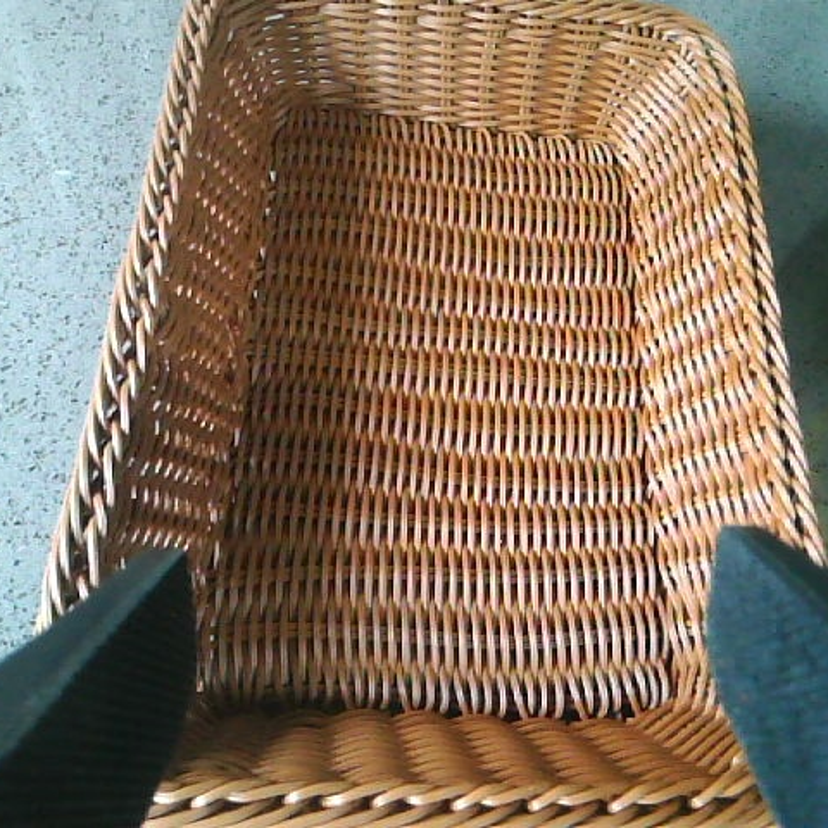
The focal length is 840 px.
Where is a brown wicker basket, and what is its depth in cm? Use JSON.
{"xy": [444, 392], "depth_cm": 35.1}
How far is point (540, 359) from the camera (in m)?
0.366
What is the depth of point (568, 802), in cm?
23.6
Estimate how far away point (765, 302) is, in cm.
32.8
